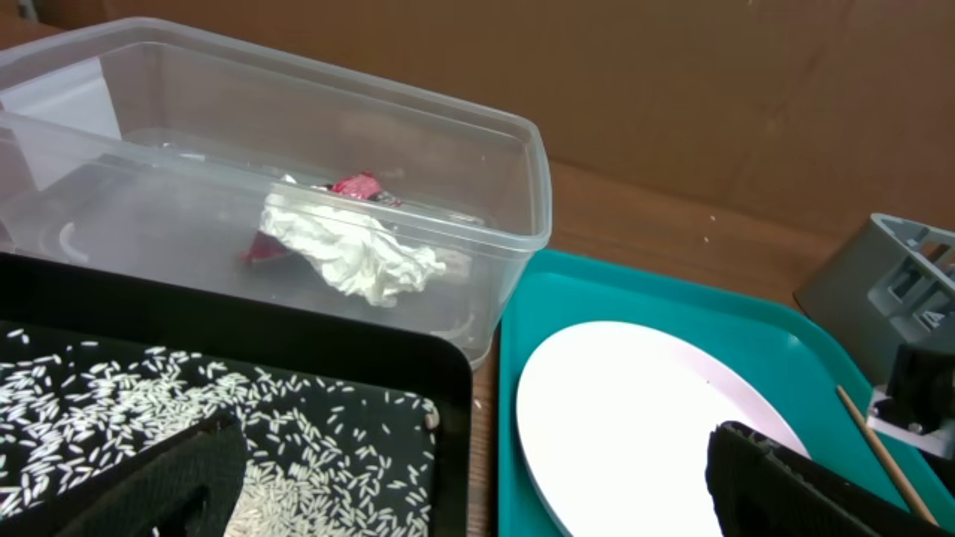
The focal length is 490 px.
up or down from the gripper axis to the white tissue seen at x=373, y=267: down
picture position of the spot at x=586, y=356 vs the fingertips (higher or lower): higher
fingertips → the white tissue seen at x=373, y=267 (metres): 0.19
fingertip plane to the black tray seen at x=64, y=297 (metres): 0.14
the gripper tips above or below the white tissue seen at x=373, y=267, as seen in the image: below
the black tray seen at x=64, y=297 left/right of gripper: left
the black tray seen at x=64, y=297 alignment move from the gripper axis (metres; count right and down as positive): (-0.21, 0.05)
